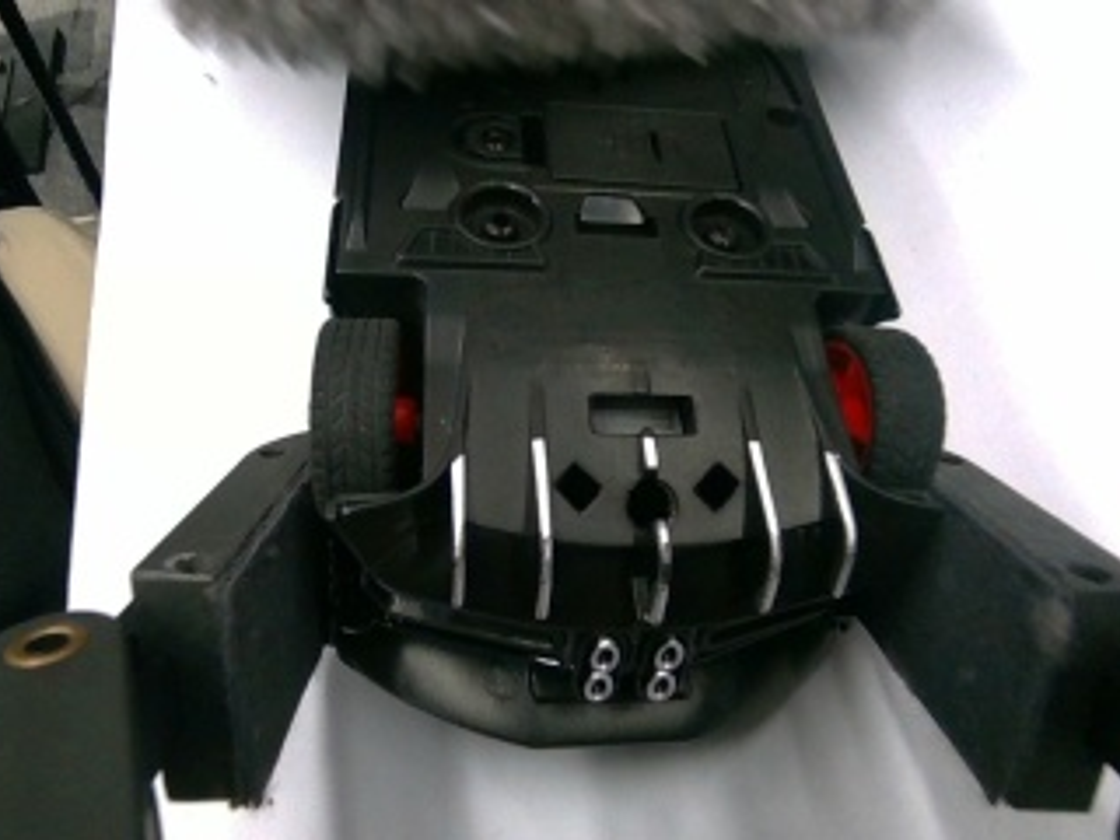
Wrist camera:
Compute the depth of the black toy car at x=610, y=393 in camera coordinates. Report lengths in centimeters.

7.8

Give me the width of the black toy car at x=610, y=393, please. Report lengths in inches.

2.7

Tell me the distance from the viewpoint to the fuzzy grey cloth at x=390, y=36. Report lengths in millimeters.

97

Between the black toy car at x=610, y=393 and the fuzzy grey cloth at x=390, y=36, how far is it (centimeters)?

5.7

